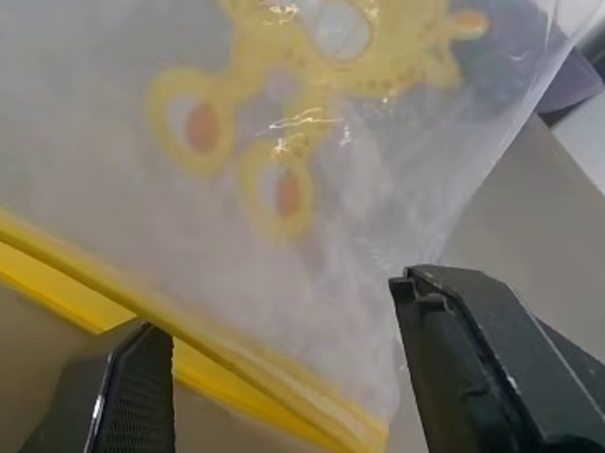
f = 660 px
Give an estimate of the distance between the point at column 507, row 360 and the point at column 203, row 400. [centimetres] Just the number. 5.7
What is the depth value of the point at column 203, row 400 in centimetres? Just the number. 10.9
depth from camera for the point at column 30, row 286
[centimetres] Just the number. 10.0
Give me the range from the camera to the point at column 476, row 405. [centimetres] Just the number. 6.9
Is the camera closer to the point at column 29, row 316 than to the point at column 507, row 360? no
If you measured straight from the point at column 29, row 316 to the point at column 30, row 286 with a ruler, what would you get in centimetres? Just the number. 0.5
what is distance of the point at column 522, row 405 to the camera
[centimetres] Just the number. 6.4
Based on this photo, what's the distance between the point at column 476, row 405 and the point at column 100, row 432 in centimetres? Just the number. 3.9
